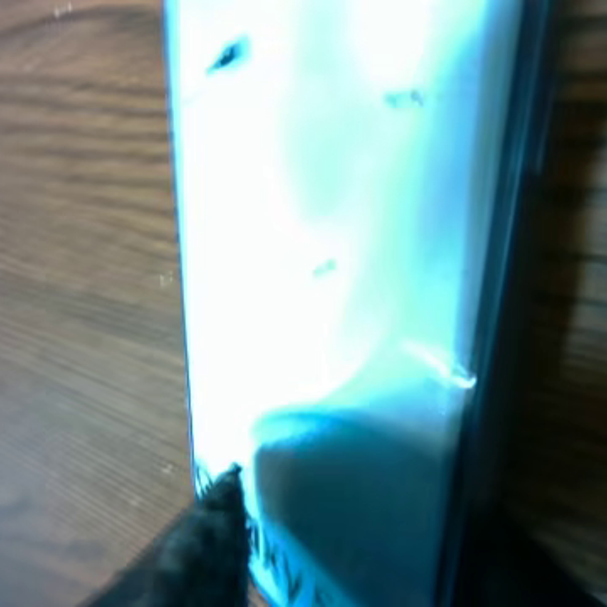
To line the gripper up with the phone at <359, 107>, it should move 0.000 m to the left and 0.064 m up.
Along where the gripper points, the separation between its tips and the phone at <359, 107> is 0.008 m.
